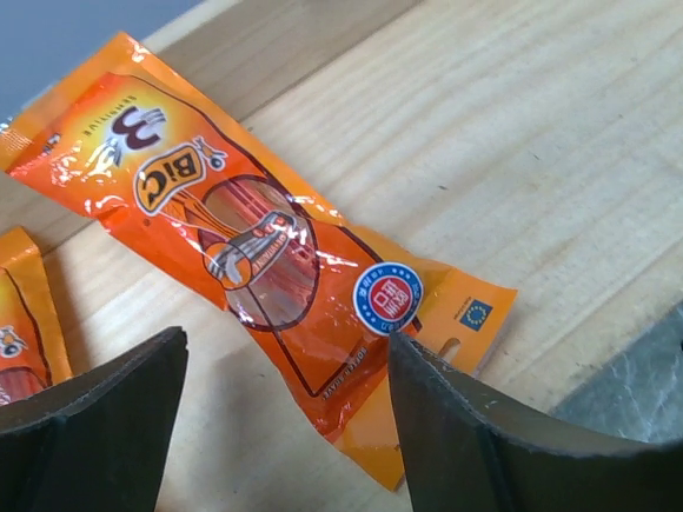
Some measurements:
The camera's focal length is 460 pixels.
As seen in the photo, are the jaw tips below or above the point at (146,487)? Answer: above
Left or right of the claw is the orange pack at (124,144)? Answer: left
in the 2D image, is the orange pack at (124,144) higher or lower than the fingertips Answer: higher
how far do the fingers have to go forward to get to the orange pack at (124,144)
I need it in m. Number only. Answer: 0.054
